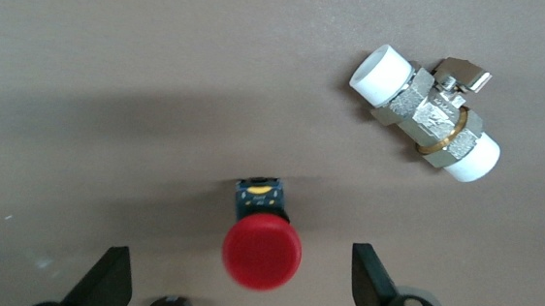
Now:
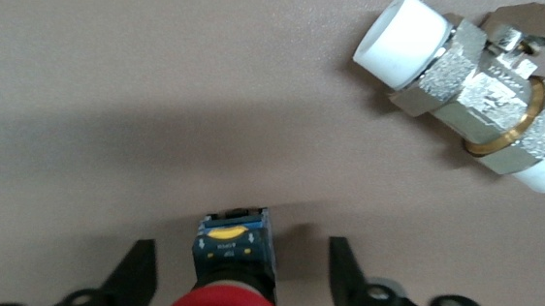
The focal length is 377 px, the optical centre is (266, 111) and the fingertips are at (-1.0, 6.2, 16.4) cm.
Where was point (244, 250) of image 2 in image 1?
[270, 201]
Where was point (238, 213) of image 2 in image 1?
[260, 180]
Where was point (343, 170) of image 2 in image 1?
[334, 157]
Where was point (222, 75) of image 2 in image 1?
[258, 84]
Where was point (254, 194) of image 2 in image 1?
[271, 168]
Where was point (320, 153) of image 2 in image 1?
[320, 144]
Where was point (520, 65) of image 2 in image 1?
[454, 99]
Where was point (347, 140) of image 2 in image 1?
[339, 137]
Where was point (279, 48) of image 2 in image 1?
[299, 70]
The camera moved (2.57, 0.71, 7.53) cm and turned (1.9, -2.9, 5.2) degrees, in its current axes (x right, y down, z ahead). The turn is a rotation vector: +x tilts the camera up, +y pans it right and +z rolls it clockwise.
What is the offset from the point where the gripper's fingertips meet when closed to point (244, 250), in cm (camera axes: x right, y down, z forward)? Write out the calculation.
Match in image 1: (270, 201)
Lens distortion: small
Without the rotation = (270, 201) rotated by (-1.9, 2.9, -5.2) degrees = (298, 213)
Shift in x = 298 − 244 = 54 px
Pixels from centre = 298 − 266 = 32 px
Depth = (focal length × move right − pixels from centre × move ahead) ÷ shift = (377 × 2.57 − 32 × 7.53) ÷ 54 = (968.89 − 240.96) ÷ 54 = 727.93 ÷ 54 = 13.5 cm
Right of the camera = (x − centre x) × depth ÷ focal length = (244 − 266) × 13.5 ÷ 377 = -0.8 cm
Down from the camera = (y − centre y) × depth ÷ focal length = (250 − 111) × 13.5 ÷ 377 = 5.0 cm
Offset = (right, down, depth) − fingertips = (-0.8, 5.0, 13.5) − (-1.0, 6.2, 16.4) = (0.2, -1.2, -2.9) cm
Between the fingers? maybe
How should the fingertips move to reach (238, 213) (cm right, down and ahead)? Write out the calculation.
Match in image 1: (260, 180)
Lens distortion: small
Without the rotation = (260, 180) rotated by (-1.9, 2.9, -5.2) degrees = (286, 192)
Shift in x = 286 − 238 = 48 px
Pixels from centre = 286 − 266 = 20 px
Depth = (focal length × move right − pixels from centre × move ahead) ÷ shift = (377 × 2.57 − 20 × 7.53) ÷ 48 = (968.89 − 150.6) ÷ 48 = 818.29 ÷ 48 = 17.0 cm
Right of the camera = (x − centre x) × depth ÷ focal length = (238 − 266) × 17.0 ÷ 377 = -1.3 cm
Down from the camera = (y − centre y) × depth ÷ focal length = (213 − 111) × 17.0 ÷ 377 = 4.6 cm
Offset = (right, down, depth) − fingertips = (-1.3, 4.6, 17.0) − (-1.0, 6.2, 16.4) = (-0.3, -1.6, 0.6) cm
Between the fingers? maybe
